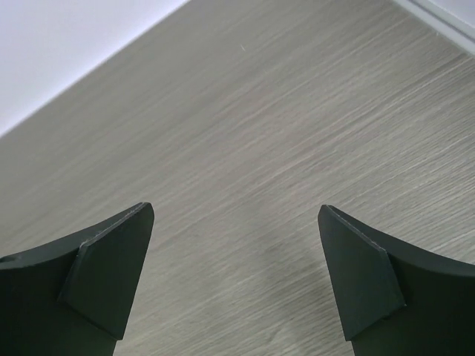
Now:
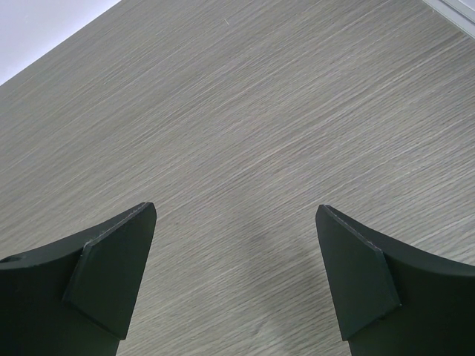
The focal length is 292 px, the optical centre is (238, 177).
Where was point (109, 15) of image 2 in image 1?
[135, 44]
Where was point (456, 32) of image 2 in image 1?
[460, 53]
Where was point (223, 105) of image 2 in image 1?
[240, 125]
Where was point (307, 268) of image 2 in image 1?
[319, 278]
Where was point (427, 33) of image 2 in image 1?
[432, 55]
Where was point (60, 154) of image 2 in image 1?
[89, 171]
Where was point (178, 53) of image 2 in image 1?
[198, 77]
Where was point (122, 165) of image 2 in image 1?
[146, 180]
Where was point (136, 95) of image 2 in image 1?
[159, 116]
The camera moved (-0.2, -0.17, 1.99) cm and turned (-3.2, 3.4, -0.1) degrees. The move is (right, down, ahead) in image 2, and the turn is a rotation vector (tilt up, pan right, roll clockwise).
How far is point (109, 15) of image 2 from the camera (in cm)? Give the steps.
Match in image 1: (135, 44)
Lens distortion: small
With the camera's turn undone = (135, 44) rotated by (3.2, -3.4, 0.1) degrees = (112, 20)
Shift in y = 20 - 15 = 5 px, too small to triangulate
Estimated depth ≈ 49.2 cm
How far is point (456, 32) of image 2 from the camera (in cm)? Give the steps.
Match in image 1: (460, 53)
Lens distortion: small
With the camera's turn undone = (460, 53) rotated by (3.2, -3.4, 0.1) degrees = (439, 39)
Shift in x = 439 - 456 = -17 px
Pixels from centre = 439 - 238 = 201 px
Depth = (focal length · move right - pixels from centre · move ahead) / shift = (292 · (-0.2) - 201 · 1.99) / (-17) = (-58.4 - 399.99) / (-17) = -458.39 / (-17) = 27.0 cm
